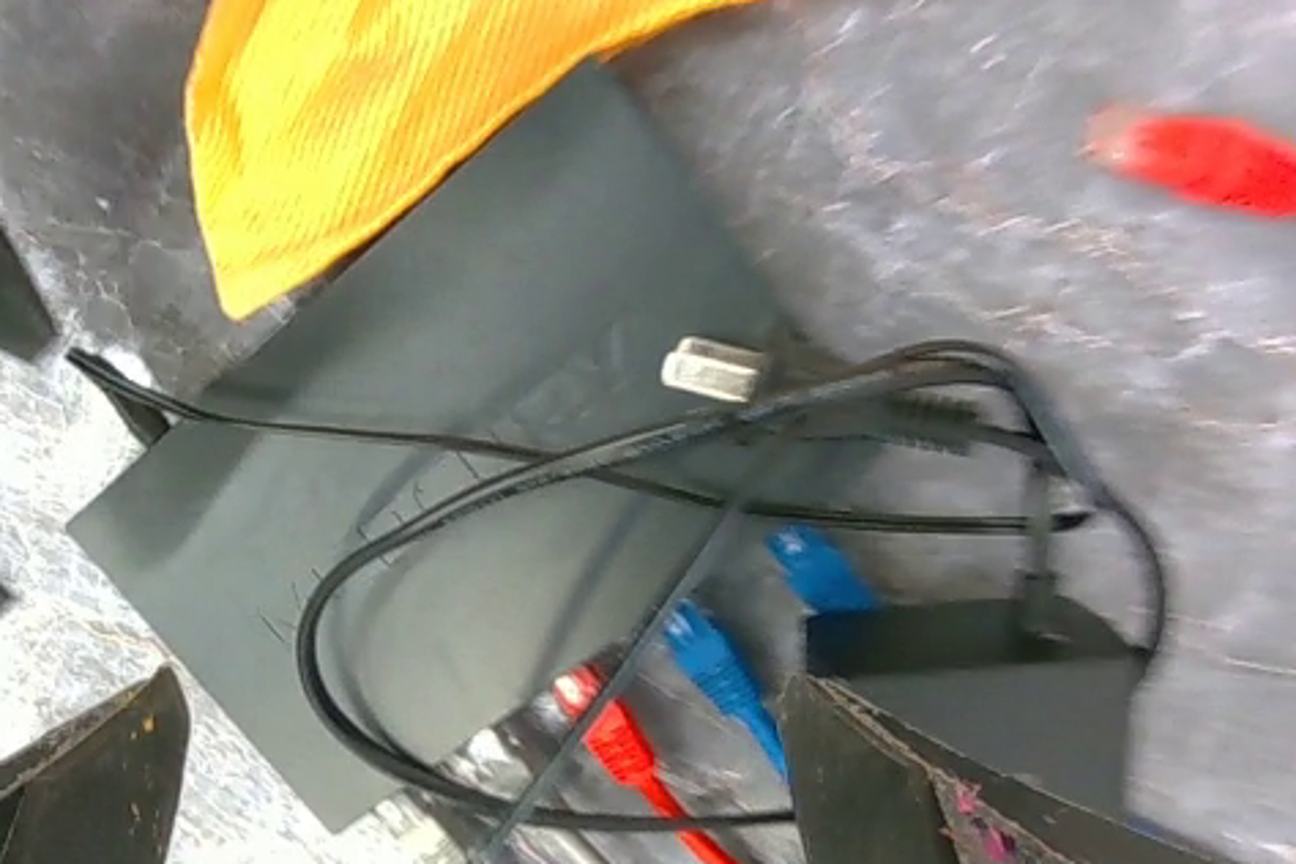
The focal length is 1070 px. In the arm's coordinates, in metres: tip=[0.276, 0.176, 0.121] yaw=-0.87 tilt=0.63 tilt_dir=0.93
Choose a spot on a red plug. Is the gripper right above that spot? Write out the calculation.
Red plug: at (1215, 159)
Spot straight below the gripper: (551, 550)
Error right in the image ≈ 0.132 m
Error up in the image ≈ 0.080 m
Image right, in the arm's axes = (cos(yaw), sin(yaw)) = (cos(-0.87), sin(-0.87)) = (0.645, -0.764)
Image up, in the arm's axes = (-sin(yaw), cos(yaw)) = (0.764, 0.645)
Move = error right × image right + error up × image up = 0.132 × (0.645, -0.764) + 0.080 × (0.764, 0.645) = (0.146, -0.049) m
New position = tip + move = (0.276, 0.176) + (0.146, -0.049) = (0.422, 0.127) m
Length of the move = √(0.146² + (-0.049)²) = 0.154 m
Lined up (within 0.02 m)? 0.154 ≥ 0.02, so no
